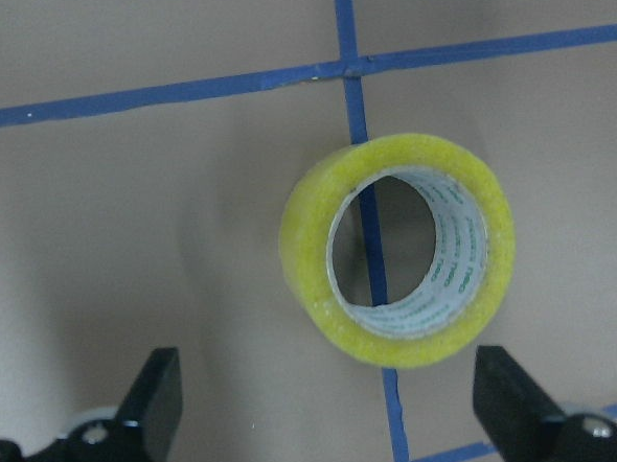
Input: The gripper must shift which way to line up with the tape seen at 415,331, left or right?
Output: In this image, the tape seen at 415,331 sits on the gripper's right.
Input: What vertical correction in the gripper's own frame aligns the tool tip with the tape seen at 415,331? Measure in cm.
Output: The up/down offset of the tape seen at 415,331 from the tool axis, in the gripper frame, is 2.1 cm down.
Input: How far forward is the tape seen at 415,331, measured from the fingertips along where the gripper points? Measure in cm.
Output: For the fingertips to be even with the tape seen at 415,331, the arm must advance 7.6 cm.
